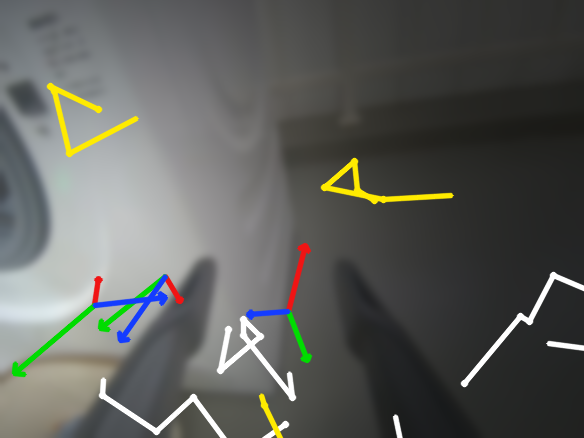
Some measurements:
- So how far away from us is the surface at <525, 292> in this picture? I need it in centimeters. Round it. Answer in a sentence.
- By my estimate, the surface at <525, 292> is 51 cm from the camera.
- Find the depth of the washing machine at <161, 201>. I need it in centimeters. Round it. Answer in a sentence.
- The washing machine at <161, 201> has a depth from the camera of 21 cm.
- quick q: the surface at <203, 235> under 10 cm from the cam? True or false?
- false
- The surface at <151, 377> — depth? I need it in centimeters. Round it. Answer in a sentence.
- By my estimate, the surface at <151, 377> is 6 cm from the camera.
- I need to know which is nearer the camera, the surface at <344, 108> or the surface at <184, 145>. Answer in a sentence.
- Comparing the surface at <344, 108> with the surface at <184, 145>, the nearer to the camera is the surface at <184, 145>.
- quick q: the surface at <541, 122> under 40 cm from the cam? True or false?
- false
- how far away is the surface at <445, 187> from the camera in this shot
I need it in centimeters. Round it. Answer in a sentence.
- The camera sees the surface at <445, 187> at a depth of 76 cm.
